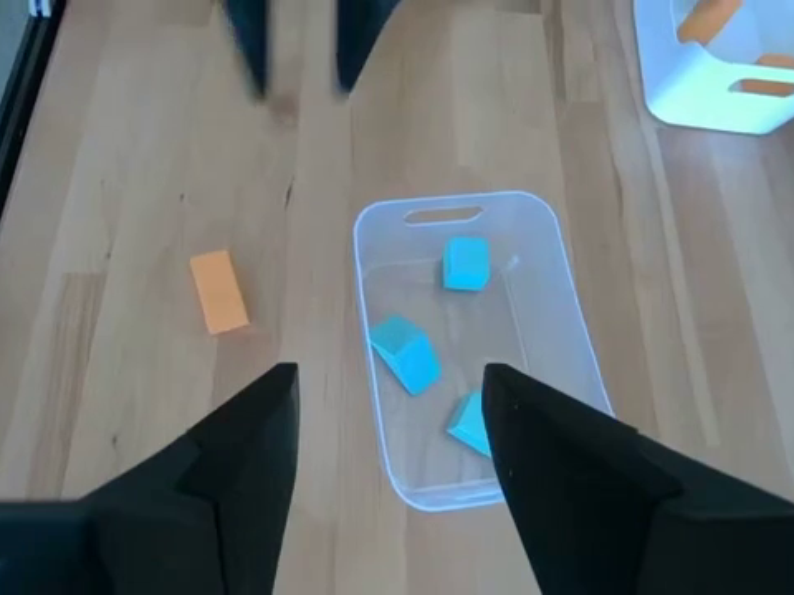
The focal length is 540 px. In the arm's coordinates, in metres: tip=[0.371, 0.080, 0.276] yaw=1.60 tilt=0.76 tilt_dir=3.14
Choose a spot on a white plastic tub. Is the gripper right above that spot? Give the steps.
White plastic tub: pixel (513, 323)
Where the gripper would land: (334, 479)
Error right in the image ≈ 0.142 m
Error up in the image ≈ 0.119 m
Image right, in the arm's axes = (cos(yaw), sin(yaw)) = (cos(1.60), sin(1.60)) = (-0.029, 1.000)
Image up, in the arm's axes = (-sin(yaw), cos(yaw)) = (-1.000, -0.029)
Move = error right × image right + error up × image up = 0.142 × (-0.029, 1.000) + 0.119 × (-1.000, -0.029) = (-0.123, 0.139) m
Target = tip + move = (0.371, 0.080) + (-0.123, 0.139) = (0.248, 0.219) m
Length of the move = √((-0.123)² + 0.139²) = 0.186 m
Lined up (within 0.02 m)? 0.186 ≥ 0.02, so no
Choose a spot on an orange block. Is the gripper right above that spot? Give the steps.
Orange block: pixel (212, 265)
Where the gripper would land: (334, 479)
Error right in the image ≈ -0.096 m
Error up in the image ≈ 0.157 m
Image right, in the arm's axes = (cos(yaw), sin(yaw)) = (cos(1.60), sin(1.60)) = (-0.029, 1.000)
Image up, in the arm's axes = (-sin(yaw), cos(yaw)) = (-1.000, -0.029)
Move = error right × image right + error up × image up = -0.096 × (-0.029, 1.000) + 0.157 × (-1.000, -0.029) = (-0.154, -0.101) m
Target = tip + move = (0.371, 0.080) + (-0.154, -0.101) = (0.217, -0.021) m
Length of the move = √((-0.154)² + (-0.101)²) = 0.184 m
Lined up (within 0.02 m)? 0.184 ≥ 0.02, so no
